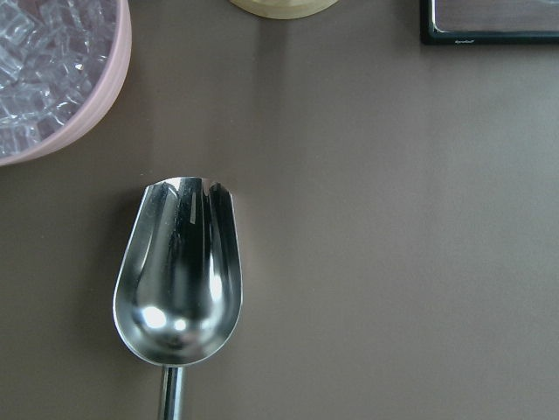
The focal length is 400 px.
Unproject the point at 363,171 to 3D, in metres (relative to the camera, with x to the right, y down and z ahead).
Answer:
(0.072, -0.033, 0.351)

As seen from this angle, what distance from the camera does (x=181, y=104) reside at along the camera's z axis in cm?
34.6

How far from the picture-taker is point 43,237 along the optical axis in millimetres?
344

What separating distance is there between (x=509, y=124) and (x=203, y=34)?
10.90 inches

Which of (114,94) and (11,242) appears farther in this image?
(11,242)

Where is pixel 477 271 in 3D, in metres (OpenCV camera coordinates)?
(0.173, 0.055, 0.354)

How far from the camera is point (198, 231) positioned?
32.9 cm

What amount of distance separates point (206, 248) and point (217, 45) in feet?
0.568

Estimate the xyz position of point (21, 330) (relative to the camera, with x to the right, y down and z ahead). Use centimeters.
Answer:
(-22.2, 10.4, 34.4)

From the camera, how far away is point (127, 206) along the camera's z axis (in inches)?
13.61

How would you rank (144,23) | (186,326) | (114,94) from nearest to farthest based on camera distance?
(114,94), (186,326), (144,23)

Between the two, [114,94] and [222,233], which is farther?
[222,233]

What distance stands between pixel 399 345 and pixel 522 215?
0.515 feet

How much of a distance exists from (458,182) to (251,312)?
0.213 meters

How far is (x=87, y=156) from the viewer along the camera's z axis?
345mm

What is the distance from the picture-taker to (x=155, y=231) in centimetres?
32.2

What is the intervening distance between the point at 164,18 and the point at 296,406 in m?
0.353

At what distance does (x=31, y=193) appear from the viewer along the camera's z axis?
344mm

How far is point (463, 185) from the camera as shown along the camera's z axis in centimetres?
35.3

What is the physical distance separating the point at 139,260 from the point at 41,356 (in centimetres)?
13.1

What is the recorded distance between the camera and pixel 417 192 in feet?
1.155

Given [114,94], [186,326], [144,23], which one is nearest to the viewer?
[114,94]
